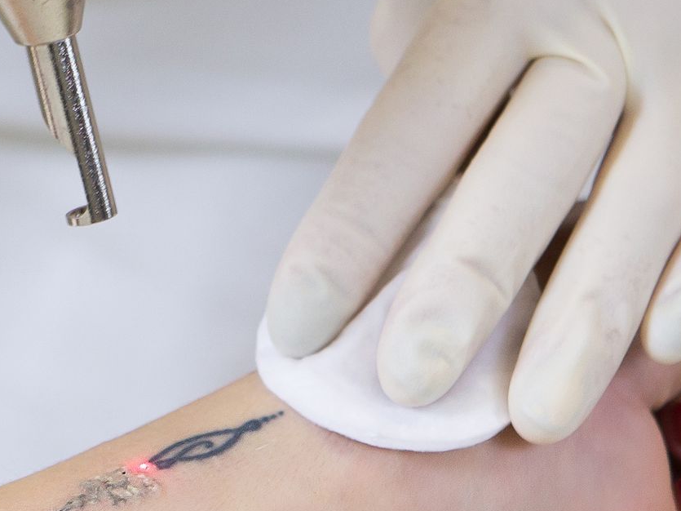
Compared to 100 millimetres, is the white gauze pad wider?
nope
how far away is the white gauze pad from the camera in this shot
395 millimetres
